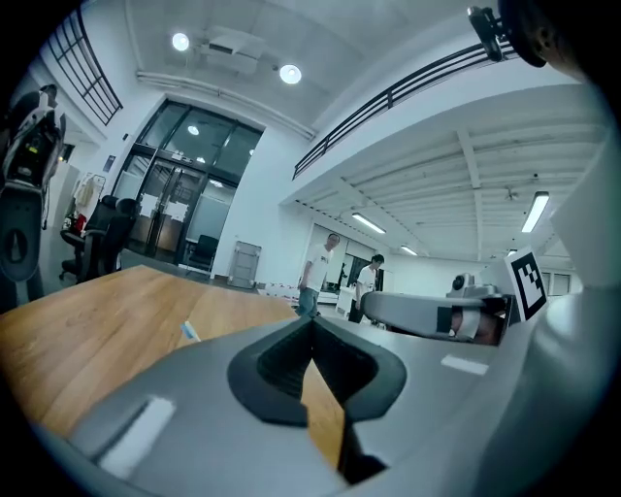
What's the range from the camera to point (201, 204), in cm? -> About 334.3 centimeters
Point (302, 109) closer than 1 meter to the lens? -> No
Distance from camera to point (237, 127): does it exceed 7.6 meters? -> No
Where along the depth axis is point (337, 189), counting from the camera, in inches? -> About 101.9 inches
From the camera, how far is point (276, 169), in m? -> About 3.942 meters
